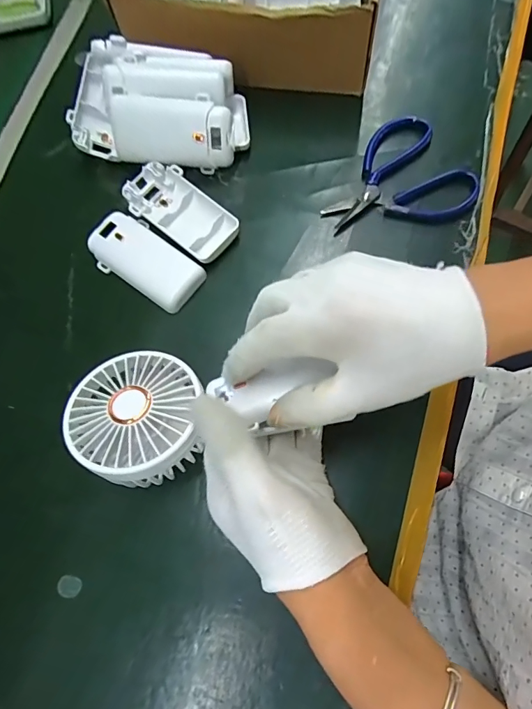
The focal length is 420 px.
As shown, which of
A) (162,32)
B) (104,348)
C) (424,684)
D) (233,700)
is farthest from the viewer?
(162,32)

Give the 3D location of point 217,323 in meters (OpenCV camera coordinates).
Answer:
(-0.035, -0.021, 0.339)

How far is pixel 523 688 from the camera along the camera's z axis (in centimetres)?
20.8

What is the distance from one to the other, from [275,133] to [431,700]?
0.439 m

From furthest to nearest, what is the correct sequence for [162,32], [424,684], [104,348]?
[162,32], [104,348], [424,684]

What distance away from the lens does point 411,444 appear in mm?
292

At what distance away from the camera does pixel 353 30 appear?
36.5 centimetres

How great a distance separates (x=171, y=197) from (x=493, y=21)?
34.3 cm

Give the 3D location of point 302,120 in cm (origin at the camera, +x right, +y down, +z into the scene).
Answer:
(3.6, -20.2, 41.5)

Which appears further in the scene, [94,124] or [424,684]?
[94,124]

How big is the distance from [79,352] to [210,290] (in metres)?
0.111

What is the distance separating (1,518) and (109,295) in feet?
0.603

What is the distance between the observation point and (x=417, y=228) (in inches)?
14.17

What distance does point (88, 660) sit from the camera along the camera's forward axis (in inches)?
10.32

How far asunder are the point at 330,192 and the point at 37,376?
27.7 cm

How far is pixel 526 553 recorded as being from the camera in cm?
26.0

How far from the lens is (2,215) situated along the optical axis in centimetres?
39.9

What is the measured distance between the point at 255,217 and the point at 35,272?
185 mm

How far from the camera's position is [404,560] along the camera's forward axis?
266mm

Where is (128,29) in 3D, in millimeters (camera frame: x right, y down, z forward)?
(-104, -246, 385)

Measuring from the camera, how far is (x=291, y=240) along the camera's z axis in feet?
1.201

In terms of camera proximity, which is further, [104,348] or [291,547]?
[104,348]
